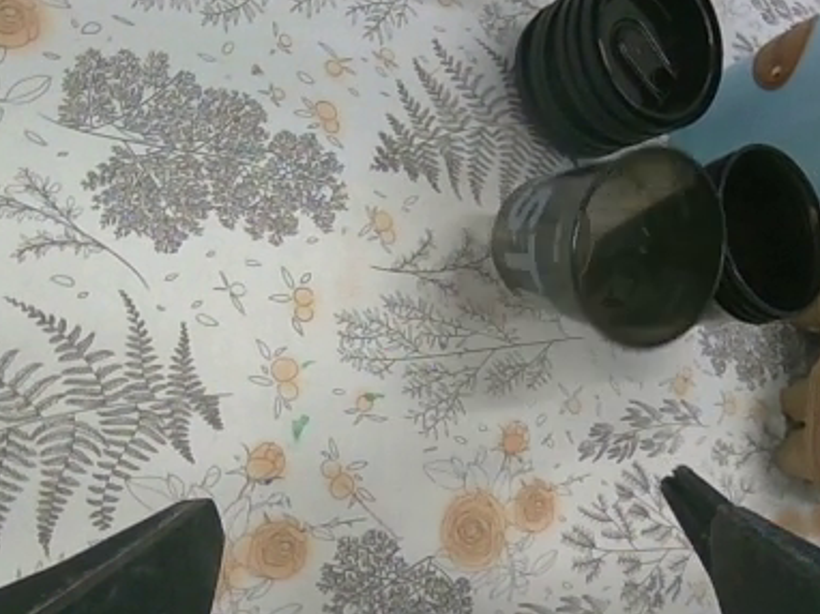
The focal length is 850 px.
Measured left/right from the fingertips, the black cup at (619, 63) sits seventy-seven millimetres to the right.
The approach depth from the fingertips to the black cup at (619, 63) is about three hundred forty-six millimetres.
